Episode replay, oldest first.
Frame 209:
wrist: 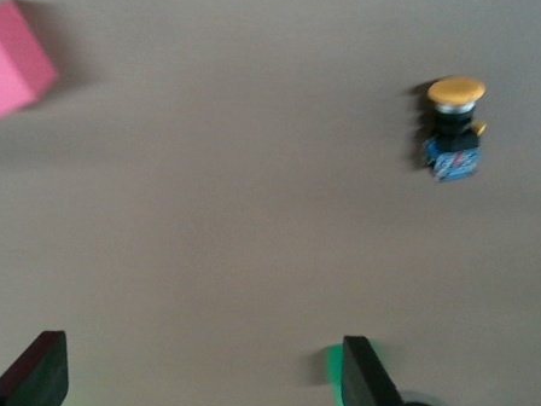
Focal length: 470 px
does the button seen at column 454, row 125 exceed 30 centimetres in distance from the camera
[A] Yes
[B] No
A
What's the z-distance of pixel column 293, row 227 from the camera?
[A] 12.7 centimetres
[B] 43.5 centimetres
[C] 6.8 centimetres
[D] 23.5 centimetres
B
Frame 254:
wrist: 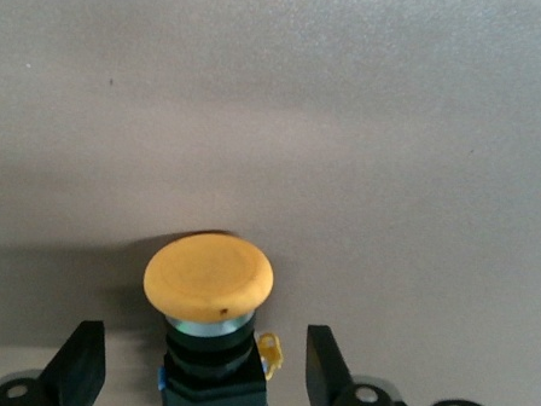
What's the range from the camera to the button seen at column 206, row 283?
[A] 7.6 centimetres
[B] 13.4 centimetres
B
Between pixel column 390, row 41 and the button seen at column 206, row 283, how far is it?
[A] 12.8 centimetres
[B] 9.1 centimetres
B
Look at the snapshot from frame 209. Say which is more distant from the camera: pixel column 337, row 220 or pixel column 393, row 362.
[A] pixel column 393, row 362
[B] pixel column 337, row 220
A
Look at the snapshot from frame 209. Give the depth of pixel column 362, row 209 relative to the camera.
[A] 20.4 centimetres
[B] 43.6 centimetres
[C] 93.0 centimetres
B
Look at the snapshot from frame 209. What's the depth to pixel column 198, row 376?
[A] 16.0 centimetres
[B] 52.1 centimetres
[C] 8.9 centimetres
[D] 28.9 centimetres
B
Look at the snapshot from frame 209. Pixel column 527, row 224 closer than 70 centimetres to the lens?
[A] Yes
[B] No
A
